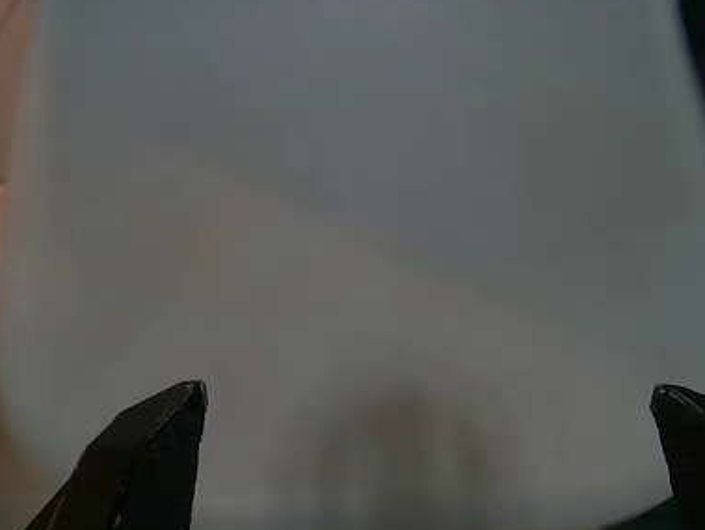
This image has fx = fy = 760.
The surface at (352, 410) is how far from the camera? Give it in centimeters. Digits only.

41.7

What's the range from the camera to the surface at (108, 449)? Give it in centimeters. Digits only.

8.5

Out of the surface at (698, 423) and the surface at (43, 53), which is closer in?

surface at (698, 423)

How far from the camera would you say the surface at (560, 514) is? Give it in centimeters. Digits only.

37.5

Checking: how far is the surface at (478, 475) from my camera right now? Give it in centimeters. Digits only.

39.3

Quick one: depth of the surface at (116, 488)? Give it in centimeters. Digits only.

7.9

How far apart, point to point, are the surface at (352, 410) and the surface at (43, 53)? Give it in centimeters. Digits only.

30.4

